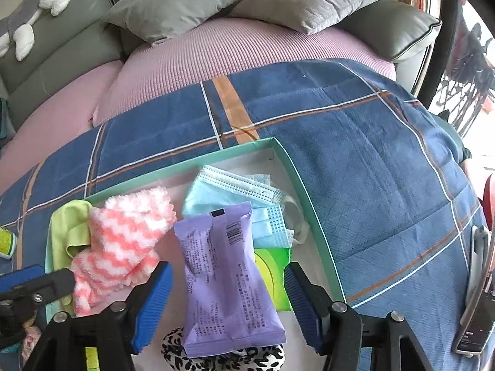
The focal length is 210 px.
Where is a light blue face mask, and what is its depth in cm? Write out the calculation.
Position in the image: (215, 188)
Opposite edges: (192, 182), (308, 231)
Size in pixels = √((308 − 192)² + (231 − 182)²) = 126 px
Physical size ≈ 10.9 cm
Depth = focal length × physical size / size in pixels = 210 × 10.9 / 126 = 18.2 cm
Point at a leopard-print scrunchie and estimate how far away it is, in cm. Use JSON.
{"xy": [252, 364], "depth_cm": 9.8}
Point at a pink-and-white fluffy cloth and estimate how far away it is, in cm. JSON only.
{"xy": [125, 229], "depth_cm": 15.7}
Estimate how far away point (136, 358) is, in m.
0.150
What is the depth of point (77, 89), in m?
0.523
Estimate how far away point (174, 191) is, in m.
0.213
